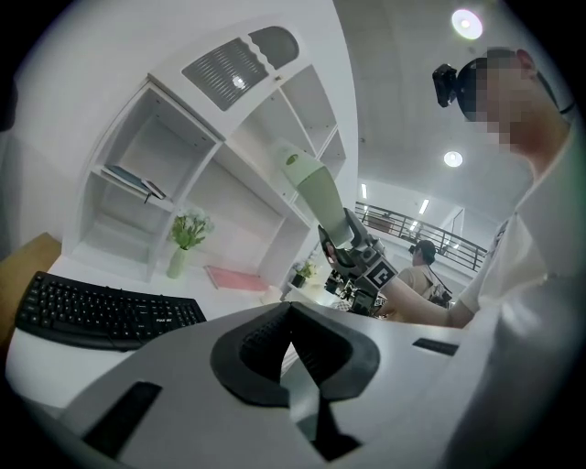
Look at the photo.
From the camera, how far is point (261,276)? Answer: 951 mm
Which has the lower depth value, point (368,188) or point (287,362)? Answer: point (287,362)
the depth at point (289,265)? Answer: 872 mm
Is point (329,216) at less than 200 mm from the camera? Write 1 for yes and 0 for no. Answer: 0
